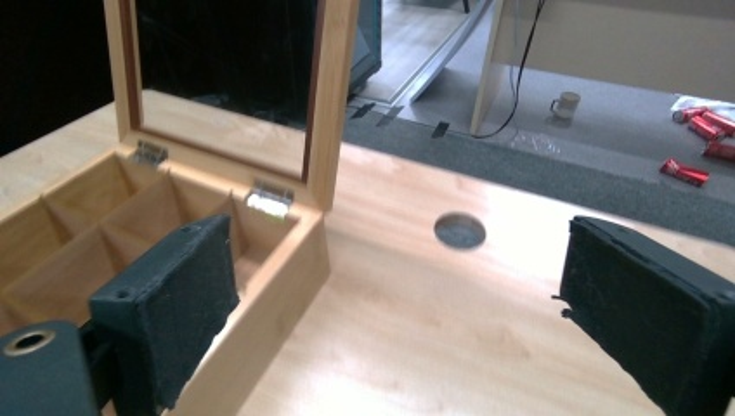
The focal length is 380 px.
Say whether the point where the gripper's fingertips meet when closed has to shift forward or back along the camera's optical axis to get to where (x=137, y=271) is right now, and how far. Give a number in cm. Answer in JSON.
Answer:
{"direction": "back", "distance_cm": 4.5}

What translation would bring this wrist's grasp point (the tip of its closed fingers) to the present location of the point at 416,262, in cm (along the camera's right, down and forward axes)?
(3.6, 4.3, 22.9)

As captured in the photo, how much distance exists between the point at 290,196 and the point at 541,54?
1386 millimetres

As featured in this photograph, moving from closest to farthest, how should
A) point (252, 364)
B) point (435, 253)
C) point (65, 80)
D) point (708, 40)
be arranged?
point (252, 364)
point (435, 253)
point (65, 80)
point (708, 40)

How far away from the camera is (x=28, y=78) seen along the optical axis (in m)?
0.923

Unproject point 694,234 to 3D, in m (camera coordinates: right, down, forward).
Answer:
(1.092, 0.091, 1.247)

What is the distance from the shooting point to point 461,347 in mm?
282

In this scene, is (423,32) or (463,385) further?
(423,32)

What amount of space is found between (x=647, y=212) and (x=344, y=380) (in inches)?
57.94

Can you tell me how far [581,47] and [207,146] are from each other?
1403mm

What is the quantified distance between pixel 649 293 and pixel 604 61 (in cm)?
153.8

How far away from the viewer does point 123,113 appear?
339 mm

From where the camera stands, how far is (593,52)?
129.0 centimetres

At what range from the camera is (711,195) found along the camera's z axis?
138.3cm

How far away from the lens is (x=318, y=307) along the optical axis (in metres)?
0.310

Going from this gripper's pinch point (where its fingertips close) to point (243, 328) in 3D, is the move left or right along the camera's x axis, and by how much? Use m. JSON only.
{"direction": "left", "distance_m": 0.084}

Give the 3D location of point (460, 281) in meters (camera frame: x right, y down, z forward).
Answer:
(0.081, 0.064, 0.325)

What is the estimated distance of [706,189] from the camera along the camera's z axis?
1405 millimetres

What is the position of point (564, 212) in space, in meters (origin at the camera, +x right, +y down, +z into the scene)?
(0.201, 0.005, 0.383)

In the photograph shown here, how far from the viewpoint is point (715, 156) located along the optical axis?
154.8 centimetres

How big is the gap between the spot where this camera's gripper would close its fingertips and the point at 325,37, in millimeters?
195

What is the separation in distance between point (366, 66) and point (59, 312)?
1934 mm

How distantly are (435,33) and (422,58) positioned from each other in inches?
17.41

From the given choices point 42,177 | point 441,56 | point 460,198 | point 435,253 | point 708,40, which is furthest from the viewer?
point 441,56

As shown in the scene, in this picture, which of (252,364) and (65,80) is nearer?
(252,364)

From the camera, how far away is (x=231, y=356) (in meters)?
0.226

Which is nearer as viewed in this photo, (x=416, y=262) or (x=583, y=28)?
(x=416, y=262)
